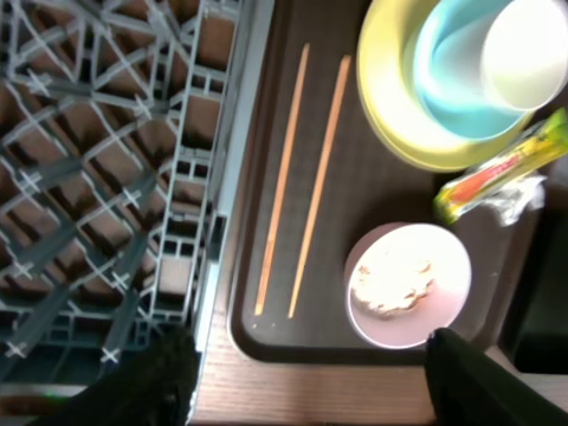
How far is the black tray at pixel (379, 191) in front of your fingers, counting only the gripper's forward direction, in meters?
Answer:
Approximately 0.264 meters
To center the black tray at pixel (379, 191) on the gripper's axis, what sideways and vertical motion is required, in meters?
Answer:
Right 0.068 meters; down 0.068 meters
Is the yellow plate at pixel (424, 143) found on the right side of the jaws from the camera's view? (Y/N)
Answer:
Y
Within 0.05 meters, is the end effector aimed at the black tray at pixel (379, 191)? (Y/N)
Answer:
N
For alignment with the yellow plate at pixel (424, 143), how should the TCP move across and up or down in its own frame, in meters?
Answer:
Right 0.108 meters; down 0.026 meters
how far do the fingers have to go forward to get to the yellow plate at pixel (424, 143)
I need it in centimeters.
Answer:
Approximately 27.6 centimeters
